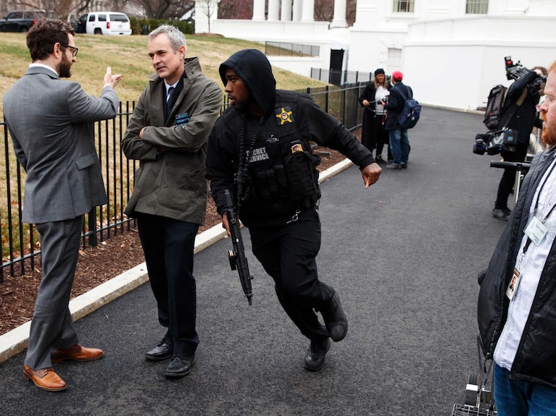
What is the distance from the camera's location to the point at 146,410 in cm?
379

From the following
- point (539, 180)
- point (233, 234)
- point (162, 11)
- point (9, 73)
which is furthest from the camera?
point (162, 11)

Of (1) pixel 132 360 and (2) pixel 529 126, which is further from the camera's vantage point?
(2) pixel 529 126

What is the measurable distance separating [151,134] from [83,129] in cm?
41

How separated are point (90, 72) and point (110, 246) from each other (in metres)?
13.8

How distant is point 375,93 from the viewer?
532 inches

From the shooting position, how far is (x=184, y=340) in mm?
4241

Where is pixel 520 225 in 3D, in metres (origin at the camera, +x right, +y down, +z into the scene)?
(0.85, 0.06, 2.35)

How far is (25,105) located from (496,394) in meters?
2.89

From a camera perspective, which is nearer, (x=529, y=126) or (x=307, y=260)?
(x=307, y=260)

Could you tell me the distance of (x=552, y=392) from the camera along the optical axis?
2204 millimetres

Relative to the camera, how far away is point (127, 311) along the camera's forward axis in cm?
525

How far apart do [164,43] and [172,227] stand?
114 centimetres

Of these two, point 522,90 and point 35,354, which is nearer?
point 35,354

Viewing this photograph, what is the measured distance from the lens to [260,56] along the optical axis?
3801mm

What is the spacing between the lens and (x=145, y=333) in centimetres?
484

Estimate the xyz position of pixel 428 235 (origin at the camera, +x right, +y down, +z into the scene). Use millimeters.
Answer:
(1781, 325, 7888)

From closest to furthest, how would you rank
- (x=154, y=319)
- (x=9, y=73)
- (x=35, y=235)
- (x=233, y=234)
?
(x=233, y=234)
(x=154, y=319)
(x=35, y=235)
(x=9, y=73)

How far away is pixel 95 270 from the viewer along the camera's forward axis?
610cm

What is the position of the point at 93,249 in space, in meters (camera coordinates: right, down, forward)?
(-1.84, 0.42, 6.66)

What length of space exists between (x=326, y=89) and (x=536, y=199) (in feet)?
39.0

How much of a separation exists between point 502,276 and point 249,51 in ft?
6.58

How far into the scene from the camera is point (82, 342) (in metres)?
4.68
